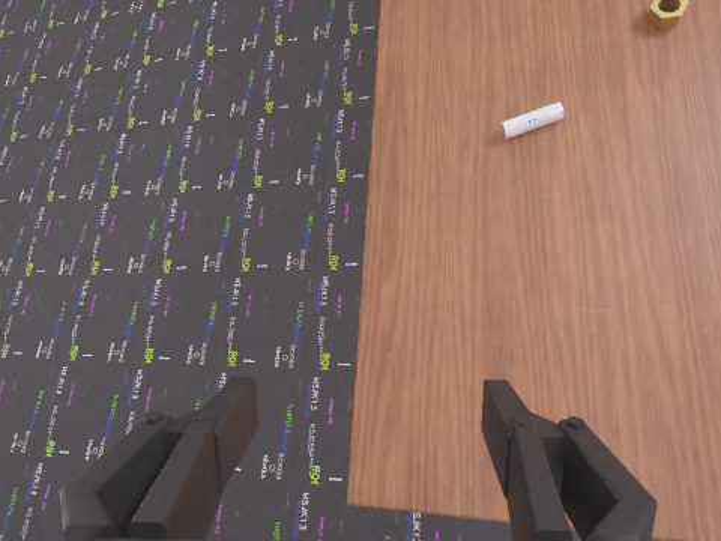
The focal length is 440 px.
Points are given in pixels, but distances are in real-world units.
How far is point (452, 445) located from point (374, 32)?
131.6 cm

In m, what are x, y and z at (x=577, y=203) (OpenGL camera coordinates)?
(0.176, 0.054, -0.344)

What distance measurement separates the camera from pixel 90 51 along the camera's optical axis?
1664 mm

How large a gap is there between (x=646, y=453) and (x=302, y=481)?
0.863 meters

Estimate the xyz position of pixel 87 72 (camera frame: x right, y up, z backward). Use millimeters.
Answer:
(-978, 712, -1633)

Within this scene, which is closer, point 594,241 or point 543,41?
point 594,241

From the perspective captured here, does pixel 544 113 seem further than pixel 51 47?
No

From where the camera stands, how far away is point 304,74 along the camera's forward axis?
4.436 ft

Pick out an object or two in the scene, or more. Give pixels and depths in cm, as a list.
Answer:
- battery [532,120]: 36.2 cm
- nut [666,18]: 35.5 cm

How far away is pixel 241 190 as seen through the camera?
1.289 meters

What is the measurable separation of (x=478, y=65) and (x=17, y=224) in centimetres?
165.0

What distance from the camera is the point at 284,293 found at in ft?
3.780

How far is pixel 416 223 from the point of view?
0.378 metres

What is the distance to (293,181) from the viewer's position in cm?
124.8

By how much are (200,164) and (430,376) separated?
4.016ft

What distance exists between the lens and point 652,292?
0.310 meters

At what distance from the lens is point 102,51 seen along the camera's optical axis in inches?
64.78

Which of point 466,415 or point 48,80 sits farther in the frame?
point 48,80
